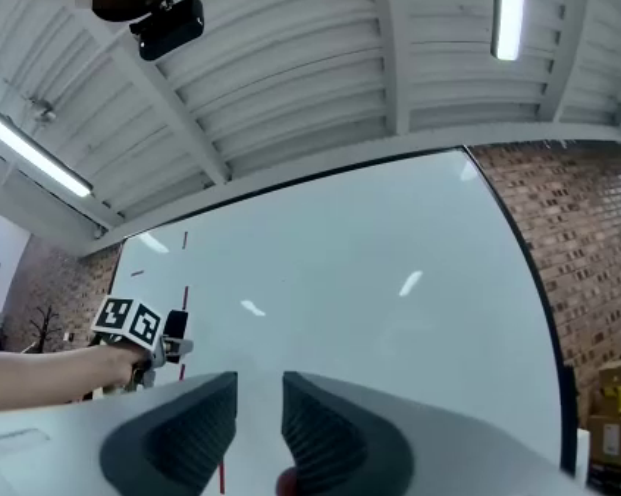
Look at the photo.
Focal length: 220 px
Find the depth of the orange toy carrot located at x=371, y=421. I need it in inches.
I don't see any orange toy carrot in this image.
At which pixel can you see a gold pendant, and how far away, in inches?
I can't find the gold pendant in this picture.
Checking: how far is the spot at pixel x=53, y=276 from the spot at pixel x=144, y=100 in inches?
121.8 inches.
Find the depth of the spot at pixel x=235, y=235. I need it in inches.
22.1 inches.
